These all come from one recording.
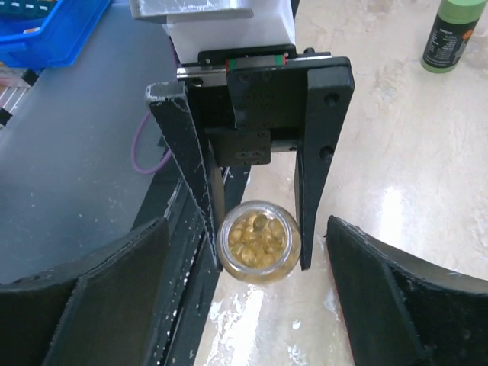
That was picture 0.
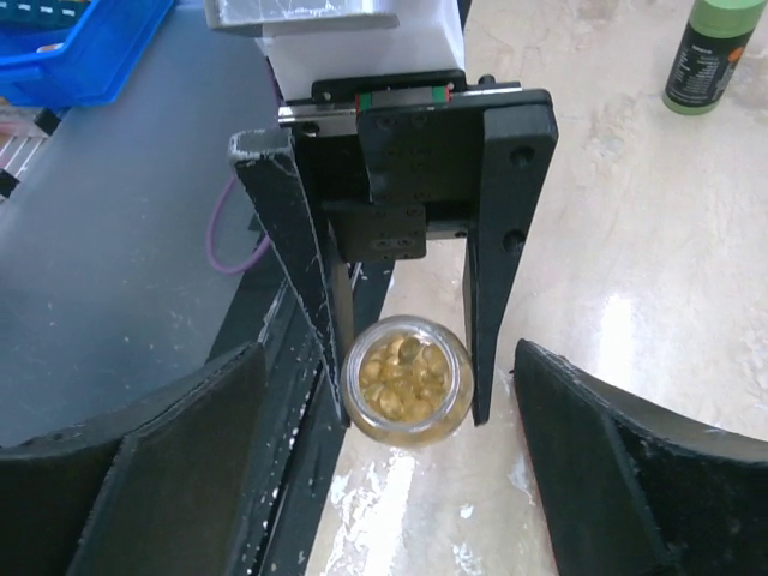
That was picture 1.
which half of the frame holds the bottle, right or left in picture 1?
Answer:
right
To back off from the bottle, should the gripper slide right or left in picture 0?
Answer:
left
